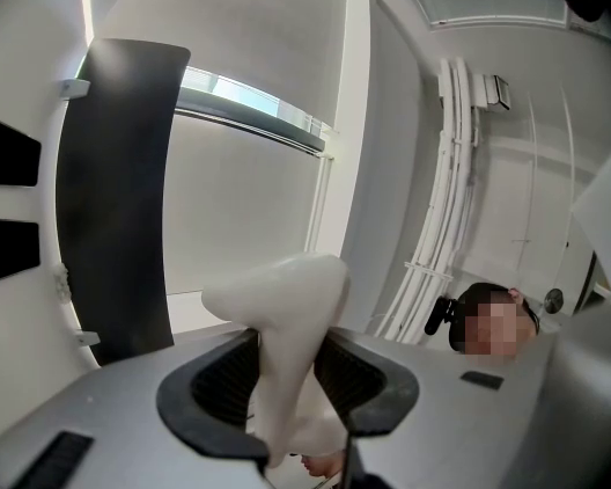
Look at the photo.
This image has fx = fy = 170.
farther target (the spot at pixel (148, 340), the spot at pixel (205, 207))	The spot at pixel (205, 207).
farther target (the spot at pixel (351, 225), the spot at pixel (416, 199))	The spot at pixel (416, 199).
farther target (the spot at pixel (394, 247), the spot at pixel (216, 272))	The spot at pixel (394, 247).
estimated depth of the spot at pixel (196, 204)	55.6 centimeters.
